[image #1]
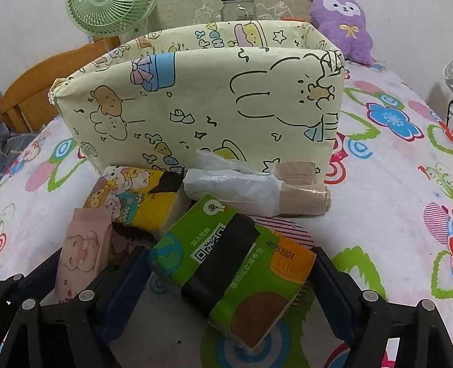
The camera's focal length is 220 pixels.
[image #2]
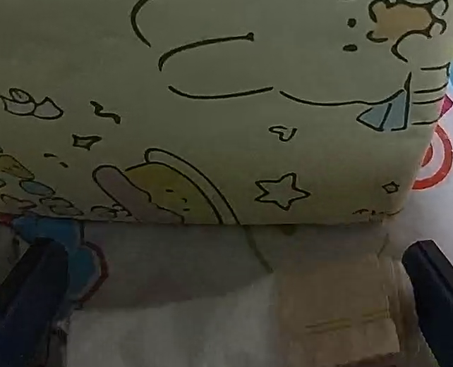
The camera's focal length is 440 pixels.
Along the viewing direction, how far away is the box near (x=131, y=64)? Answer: Estimated at 71 mm.
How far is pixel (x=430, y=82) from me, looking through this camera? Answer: It's about 72 mm away.
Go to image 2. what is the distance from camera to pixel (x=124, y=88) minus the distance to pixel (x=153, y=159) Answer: Estimated -20 mm.
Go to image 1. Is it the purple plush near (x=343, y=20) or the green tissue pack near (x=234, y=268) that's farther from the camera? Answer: The purple plush is farther.
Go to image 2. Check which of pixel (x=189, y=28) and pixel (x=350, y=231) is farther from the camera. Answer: Pixel (x=350, y=231), I'd say.
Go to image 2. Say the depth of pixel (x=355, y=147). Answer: The depth is 89 mm.
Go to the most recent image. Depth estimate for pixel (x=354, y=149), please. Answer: It's about 90 mm away.
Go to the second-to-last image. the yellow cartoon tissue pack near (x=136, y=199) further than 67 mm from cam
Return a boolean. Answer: true
